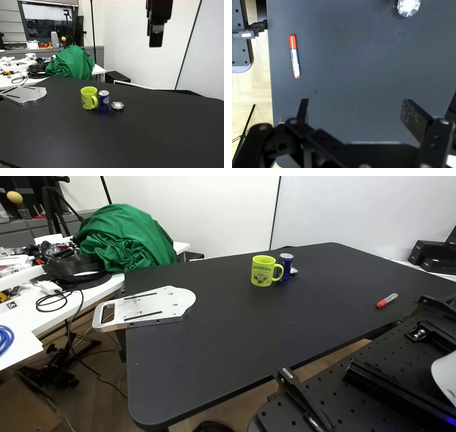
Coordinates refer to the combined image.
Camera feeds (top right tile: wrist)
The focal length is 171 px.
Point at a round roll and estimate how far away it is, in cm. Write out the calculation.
Position in the image: (408, 7)
Edges: (394, 8), (419, 8)
Size in the image = 419 - 394 = 25 px
Physical size ≈ 6.9 cm
Distance = focal length × physical size / size in the image = 171 × 6.9 / 25 = 47.2 cm
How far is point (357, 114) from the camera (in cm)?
65.3
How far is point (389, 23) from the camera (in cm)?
52.5
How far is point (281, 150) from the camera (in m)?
0.113
